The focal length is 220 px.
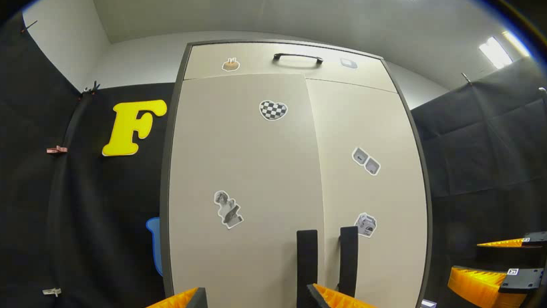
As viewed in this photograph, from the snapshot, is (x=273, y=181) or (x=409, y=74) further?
(x=409, y=74)

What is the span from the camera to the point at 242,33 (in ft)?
4.461

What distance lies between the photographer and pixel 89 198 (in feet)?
1.990

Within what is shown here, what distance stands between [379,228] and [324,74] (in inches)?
14.28

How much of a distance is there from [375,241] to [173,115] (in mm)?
426

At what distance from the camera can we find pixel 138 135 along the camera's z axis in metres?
0.771

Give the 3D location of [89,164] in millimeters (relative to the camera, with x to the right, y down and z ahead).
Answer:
(-772, 10, 658)

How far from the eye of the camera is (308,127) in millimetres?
346

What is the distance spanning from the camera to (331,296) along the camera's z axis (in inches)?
4.18

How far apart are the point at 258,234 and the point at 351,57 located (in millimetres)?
519

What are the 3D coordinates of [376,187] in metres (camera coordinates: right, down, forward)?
(0.177, 0.058, 0.332)

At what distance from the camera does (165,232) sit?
0.875 feet

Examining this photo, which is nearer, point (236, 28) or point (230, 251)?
point (230, 251)

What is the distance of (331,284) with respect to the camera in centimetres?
25.7

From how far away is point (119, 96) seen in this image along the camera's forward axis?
82.1 cm

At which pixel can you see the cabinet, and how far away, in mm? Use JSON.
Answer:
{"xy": [292, 212], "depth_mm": 287}

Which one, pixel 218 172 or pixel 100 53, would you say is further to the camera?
pixel 100 53

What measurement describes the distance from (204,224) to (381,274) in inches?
12.24

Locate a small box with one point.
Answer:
(426,306)
